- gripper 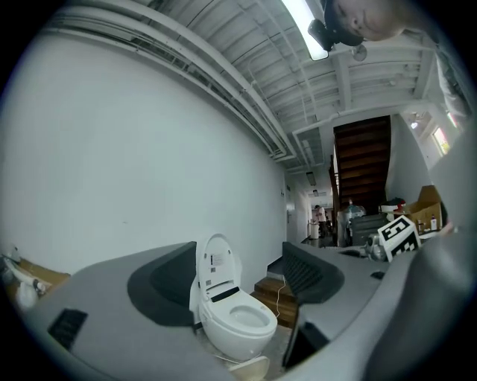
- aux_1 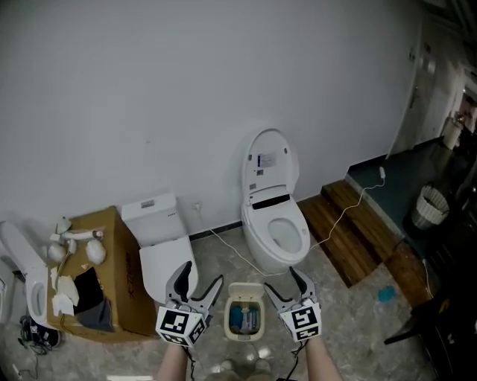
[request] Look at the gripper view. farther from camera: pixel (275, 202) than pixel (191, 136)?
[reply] yep
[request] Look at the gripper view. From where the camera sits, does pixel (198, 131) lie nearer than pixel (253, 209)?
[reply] yep
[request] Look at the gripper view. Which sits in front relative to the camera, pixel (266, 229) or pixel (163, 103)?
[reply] pixel (163, 103)
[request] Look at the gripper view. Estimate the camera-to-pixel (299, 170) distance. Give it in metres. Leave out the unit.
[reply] 3.10
